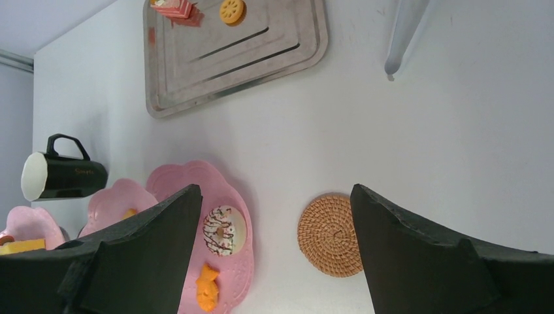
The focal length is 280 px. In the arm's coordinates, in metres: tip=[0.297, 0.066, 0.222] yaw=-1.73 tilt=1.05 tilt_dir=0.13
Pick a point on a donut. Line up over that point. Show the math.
Donut: pixel (221, 230)
Where the gripper would land: (358, 185)
Gap right in the picture ≈ -0.177 m
Gap up in the picture ≈ -0.062 m
Picture right, in the arm's axes = (cos(yaw), sin(yaw)) = (cos(-1.73), sin(-1.73)) = (-0.159, -0.987)
Picture up, in the arm's axes = (-sin(yaw), cos(yaw)) = (0.987, -0.159)
Move = gap right × picture right + gap up × picture up = -0.177 × (-0.159, -0.987) + (-0.062) × (0.987, -0.159) = (-0.033, 0.185) m
New position = tip + move = (0.297, 0.066) + (-0.033, 0.185) = (0.264, 0.251) m
Distance to move = √((-0.033)² + 0.185²) = 0.188 m
Lined up before moving (within 0.02 m)? 0.188 ≥ 0.02, so no
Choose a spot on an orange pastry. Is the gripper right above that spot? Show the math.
Orange pastry: pixel (208, 288)
Where the gripper would land: (358, 185)
Gap right in the picture ≈ -0.215 m
Gap up in the picture ≈ -0.151 m
Picture right, in the arm's axes = (cos(yaw), sin(yaw)) = (cos(-1.73), sin(-1.73)) = (-0.159, -0.987)
Picture up, in the arm's axes = (-sin(yaw), cos(yaw)) = (0.987, -0.159)
Move = gap right × picture right + gap up × picture up = -0.215 × (-0.159, -0.987) + (-0.151) × (0.987, -0.159) = (-0.115, 0.236) m
New position = tip + move = (0.297, 0.066) + (-0.115, 0.236) = (0.182, 0.302) m
Distance to move = √((-0.115)² + 0.236²) = 0.263 m
Lined up (within 0.02 m)? 0.263 ≥ 0.02, so no
